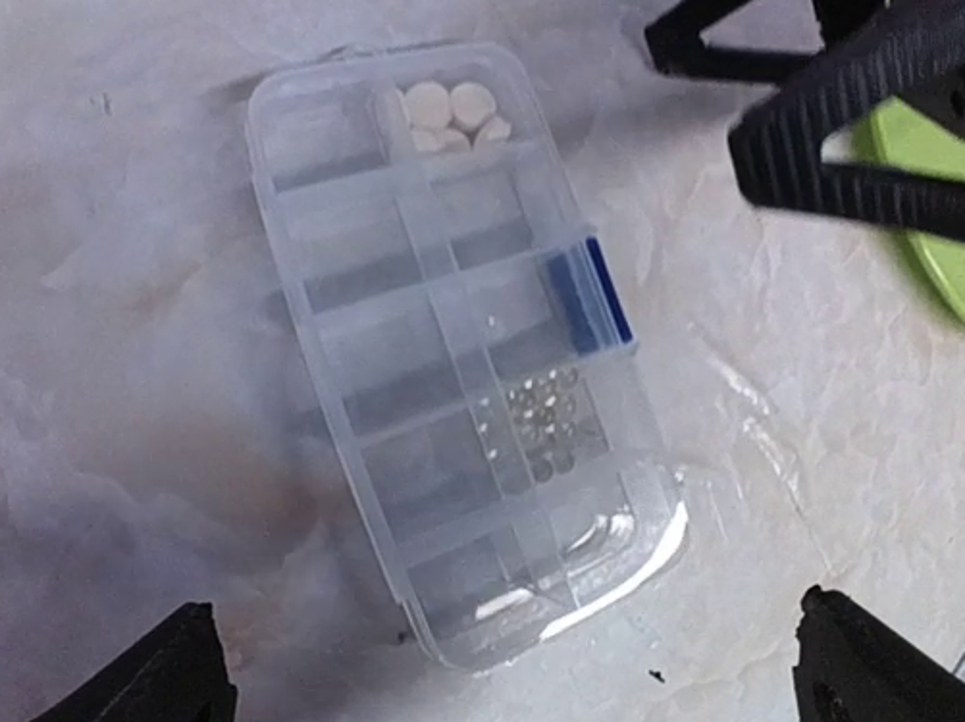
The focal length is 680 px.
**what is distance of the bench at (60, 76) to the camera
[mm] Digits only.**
131

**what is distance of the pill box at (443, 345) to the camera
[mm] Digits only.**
154

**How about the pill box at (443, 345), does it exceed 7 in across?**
no

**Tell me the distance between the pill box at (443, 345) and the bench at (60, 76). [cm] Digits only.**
11.3

